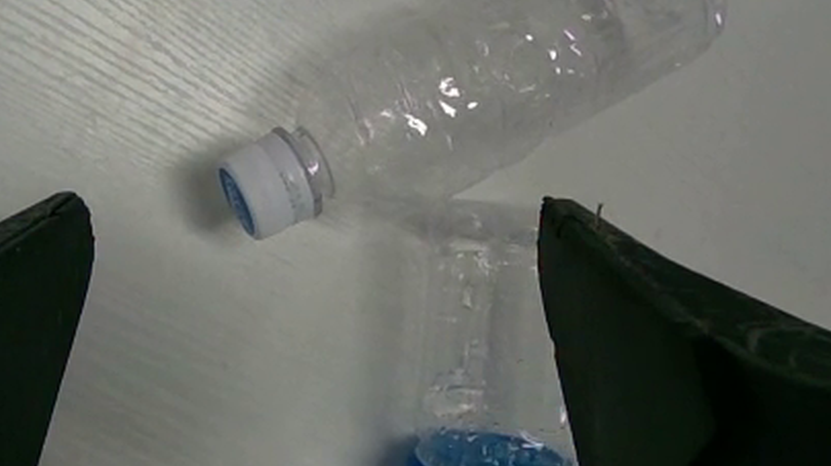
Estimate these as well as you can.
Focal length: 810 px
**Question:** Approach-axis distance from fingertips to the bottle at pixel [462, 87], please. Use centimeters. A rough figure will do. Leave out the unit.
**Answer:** 10

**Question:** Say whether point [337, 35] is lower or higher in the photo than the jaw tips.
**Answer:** higher

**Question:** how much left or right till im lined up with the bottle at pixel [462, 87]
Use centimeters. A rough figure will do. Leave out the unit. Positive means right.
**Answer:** 5

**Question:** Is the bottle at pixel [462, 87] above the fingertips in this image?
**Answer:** yes

